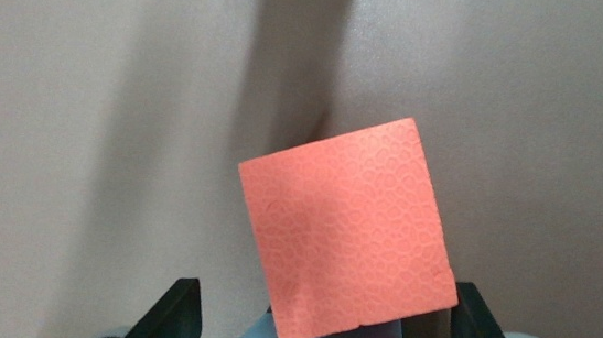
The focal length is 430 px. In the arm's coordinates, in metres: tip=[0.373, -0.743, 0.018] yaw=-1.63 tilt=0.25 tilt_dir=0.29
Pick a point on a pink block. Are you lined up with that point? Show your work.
Pink block: pixel (344, 214)
Where the gripper would land: (327, 303)
Error right in the picture ~ 0.012 m
Error up in the picture ~ 0.035 m
Picture right, in the arm's axes = (cos(yaw), sin(yaw)) = (cos(-1.63), sin(-1.63)) = (-0.059, -0.998)
Picture up, in the arm's axes = (-sin(yaw), cos(yaw)) = (0.998, -0.059)
Move = error right * picture right + error up * picture up = 0.012 * (-0.059, -0.998) + 0.035 * (0.998, -0.059) = (0.034, -0.014) m
Goal = tip + move = (0.373, -0.743) + (0.034, -0.014) = (0.407, -0.757) m
Length of the move = sqrt(0.034**2 + (-0.014)**2) = 0.037 m
Lined up (within 0.02 m)? 0.037 >= 0.02, so no
